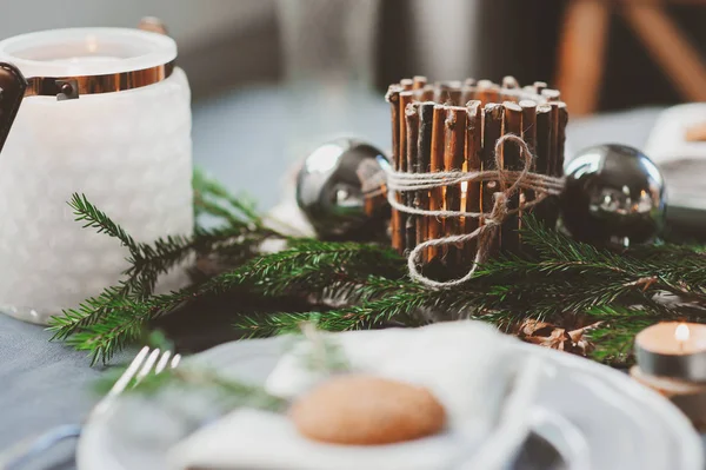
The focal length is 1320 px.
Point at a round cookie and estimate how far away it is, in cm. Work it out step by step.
Location: (367, 411)
Edge pixels: (290, 411), (445, 411)
Apparent size = 445 - 290 = 155 px
Physical size ≈ 6.4 cm
Distance from the camera = focal length · physical size / apparent size = 1320 · 6.4 / 155 = 54.5 cm
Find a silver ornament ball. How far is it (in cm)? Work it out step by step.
Location: (342, 191)
Edge pixels: (332, 140), (354, 239)
Apparent size = √((354 - 332)² + (239 - 140)²) = 101 px
Physical size ≈ 6.0 cm
Distance from the camera = focal length · physical size / apparent size = 1320 · 6.0 / 101 = 78.4 cm
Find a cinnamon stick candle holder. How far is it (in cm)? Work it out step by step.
Location: (471, 147)
Edge pixels: (421, 260), (513, 79)
Apparent size = √((513 - 421)² + (260 - 79)²) = 203 px
Physical size ≈ 10.9 cm
Distance from the camera = focal length · physical size / apparent size = 1320 · 10.9 / 203 = 70.9 cm
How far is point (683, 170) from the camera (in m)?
0.858
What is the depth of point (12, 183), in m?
0.704
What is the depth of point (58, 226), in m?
0.702
